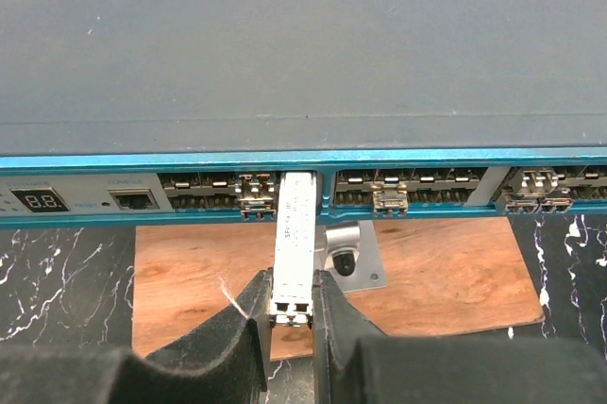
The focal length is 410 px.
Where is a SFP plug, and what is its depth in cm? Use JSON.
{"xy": [297, 217], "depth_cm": 13.9}
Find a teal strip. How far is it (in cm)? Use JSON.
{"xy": [102, 160], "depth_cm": 13.9}
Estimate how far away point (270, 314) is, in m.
0.119
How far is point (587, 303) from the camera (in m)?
0.471
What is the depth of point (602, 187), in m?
0.179
